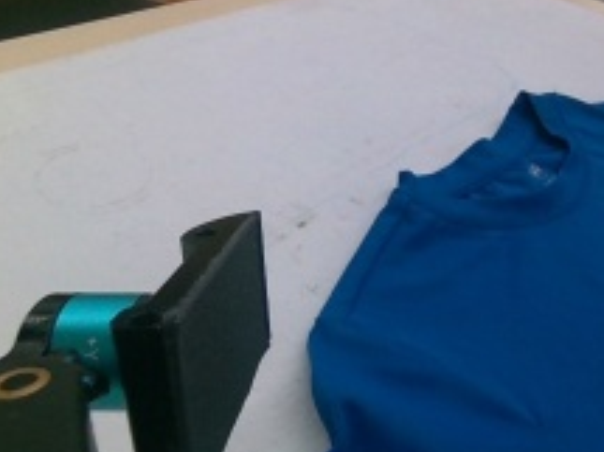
Point 532,234 appears at a camera distance of 27.8 cm.
Point 338,9 lies at roughly 49.6 cm from the camera.
Point 464,211 lies at roughly 28.1 cm from the camera.
Seen from the camera, the shirt seen at 591,290 lies at a depth of 25.1 cm.
Taking depth into account, point 338,9 and point 335,178 are 23.5 cm apart.
Along the camera's viewing axis, point 335,178 is 31.4 cm out.
The nearer to the camera, of point 127,186 and point 408,329, is point 408,329.
